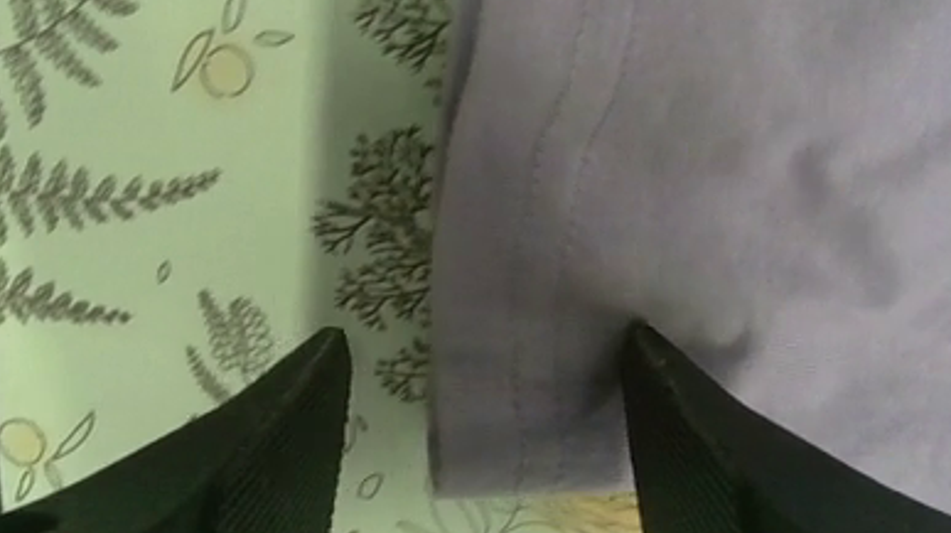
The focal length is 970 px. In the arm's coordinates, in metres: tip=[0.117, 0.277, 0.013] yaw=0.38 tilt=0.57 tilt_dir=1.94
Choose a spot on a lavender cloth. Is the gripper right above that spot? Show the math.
Lavender cloth: pixel (871, 62)
Going straight down, the gripper lands at: (483, 342)
Offset right in the image ≈ 0.056 m
Offset up in the image ≈ 0.044 m
Image right, in the arm's axes = (cos(yaw), sin(yaw)) = (cos(0.38), sin(0.38)) = (0.929, 0.371)
Image up, in the arm's axes = (-sin(yaw), cos(yaw)) = (-0.371, 0.929)
Move = offset right * image right + offset up * image up = 0.056 * (0.929, 0.371) + 0.044 * (-0.371, 0.929) = (0.036, 0.062) m
Target = tip + move = (0.117, 0.277) + (0.036, 0.062) = (0.153, 0.339) m
Distance to move = sqrt(0.036^2 + 0.062^2) = 0.072 m
Lined up (within 0.02 m)? 0.072 >= 0.02, so no
